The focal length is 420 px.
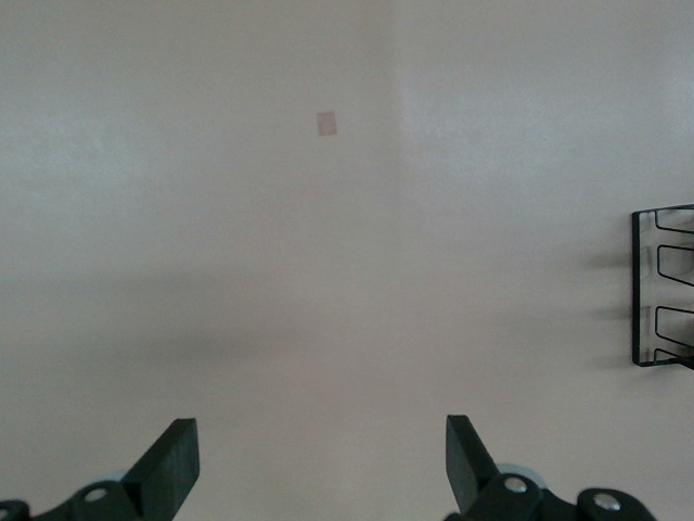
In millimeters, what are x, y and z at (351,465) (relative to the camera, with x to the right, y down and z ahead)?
(2, 298, 625)

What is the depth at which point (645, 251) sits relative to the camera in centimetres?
58.8

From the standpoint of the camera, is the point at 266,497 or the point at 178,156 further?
the point at 266,497

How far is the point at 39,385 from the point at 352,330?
1.482 feet

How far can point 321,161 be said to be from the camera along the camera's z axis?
1.825 feet

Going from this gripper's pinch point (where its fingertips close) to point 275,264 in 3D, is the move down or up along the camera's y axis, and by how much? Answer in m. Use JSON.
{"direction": "up", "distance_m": 0.064}

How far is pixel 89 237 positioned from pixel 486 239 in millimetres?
540

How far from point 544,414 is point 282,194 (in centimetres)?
49.8

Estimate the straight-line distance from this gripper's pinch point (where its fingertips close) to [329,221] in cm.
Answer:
42.3

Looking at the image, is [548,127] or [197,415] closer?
[548,127]

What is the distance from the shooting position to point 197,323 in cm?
58.5

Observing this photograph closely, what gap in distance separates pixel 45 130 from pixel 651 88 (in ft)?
2.622

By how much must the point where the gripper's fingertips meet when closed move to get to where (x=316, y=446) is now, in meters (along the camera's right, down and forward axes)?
(-0.040, 0.206, 0.455)

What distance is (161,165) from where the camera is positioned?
55.1 centimetres

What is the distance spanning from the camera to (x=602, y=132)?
562 mm

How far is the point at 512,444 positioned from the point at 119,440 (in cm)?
58.0

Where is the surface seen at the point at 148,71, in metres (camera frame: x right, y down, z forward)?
(-0.258, -0.248, 0.532)

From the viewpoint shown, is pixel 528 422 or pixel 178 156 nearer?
pixel 178 156

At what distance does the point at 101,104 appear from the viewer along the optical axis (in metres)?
0.537

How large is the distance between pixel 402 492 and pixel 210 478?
28.9cm

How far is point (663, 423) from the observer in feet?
2.070

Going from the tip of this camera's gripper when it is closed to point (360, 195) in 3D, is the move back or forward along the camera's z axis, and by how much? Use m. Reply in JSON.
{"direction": "forward", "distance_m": 0.401}

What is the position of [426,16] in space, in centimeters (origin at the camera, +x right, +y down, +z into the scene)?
(9.7, -31.7, 53.3)

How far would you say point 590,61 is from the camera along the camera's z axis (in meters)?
0.548

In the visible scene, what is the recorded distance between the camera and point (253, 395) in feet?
1.980
